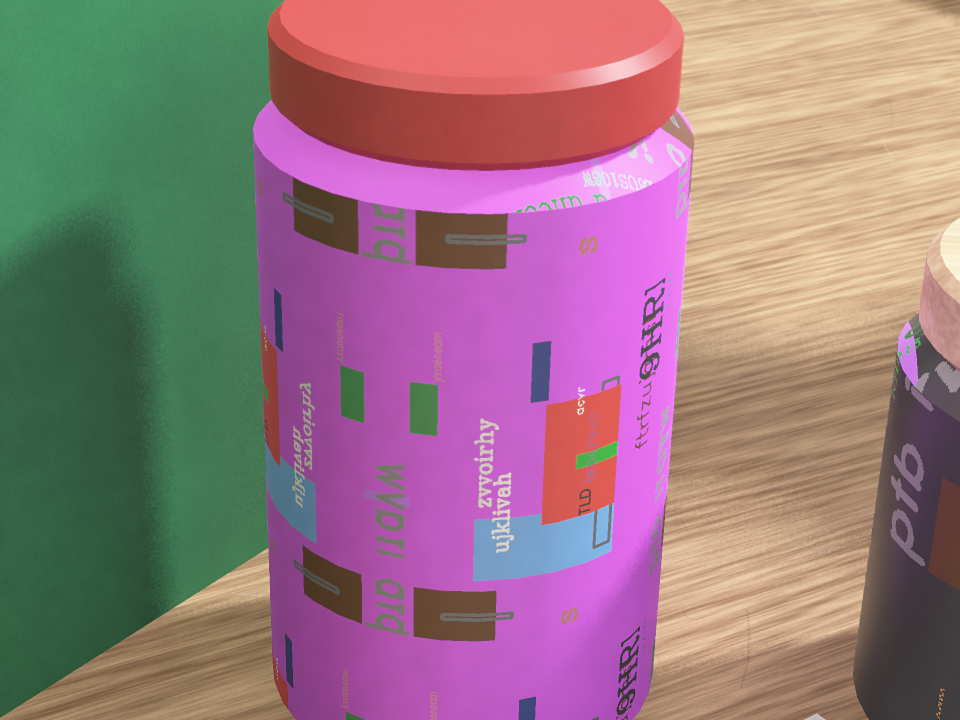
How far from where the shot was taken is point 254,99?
369 mm

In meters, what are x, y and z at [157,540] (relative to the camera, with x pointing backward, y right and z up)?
(-0.384, -0.065, -0.037)

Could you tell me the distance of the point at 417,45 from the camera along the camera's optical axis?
0.971 ft

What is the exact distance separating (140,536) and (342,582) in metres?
0.069

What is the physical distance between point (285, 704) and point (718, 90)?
1.280 ft

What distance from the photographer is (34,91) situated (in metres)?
0.322

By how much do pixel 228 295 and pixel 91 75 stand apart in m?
0.063

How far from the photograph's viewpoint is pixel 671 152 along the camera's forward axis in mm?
307

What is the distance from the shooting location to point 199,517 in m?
0.393

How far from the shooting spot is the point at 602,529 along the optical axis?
1.063ft

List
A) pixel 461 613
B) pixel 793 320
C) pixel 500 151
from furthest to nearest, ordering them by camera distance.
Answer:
pixel 793 320
pixel 461 613
pixel 500 151

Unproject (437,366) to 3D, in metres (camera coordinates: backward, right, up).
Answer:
(-0.301, -0.007, -0.001)

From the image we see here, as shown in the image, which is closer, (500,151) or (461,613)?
(500,151)

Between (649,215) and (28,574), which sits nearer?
(649,215)

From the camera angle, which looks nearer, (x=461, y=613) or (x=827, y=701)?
(x=461, y=613)

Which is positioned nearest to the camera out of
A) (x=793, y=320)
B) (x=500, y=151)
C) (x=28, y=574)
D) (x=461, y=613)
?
(x=500, y=151)

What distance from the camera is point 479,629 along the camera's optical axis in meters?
0.324

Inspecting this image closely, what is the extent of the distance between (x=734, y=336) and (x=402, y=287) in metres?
0.232

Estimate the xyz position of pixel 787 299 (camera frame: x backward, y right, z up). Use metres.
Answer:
(-0.534, 0.087, 0.017)

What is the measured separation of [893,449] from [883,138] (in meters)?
0.332

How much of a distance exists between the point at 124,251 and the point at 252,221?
0.035 metres

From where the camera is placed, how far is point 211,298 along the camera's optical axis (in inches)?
14.79

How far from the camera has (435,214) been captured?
289 mm
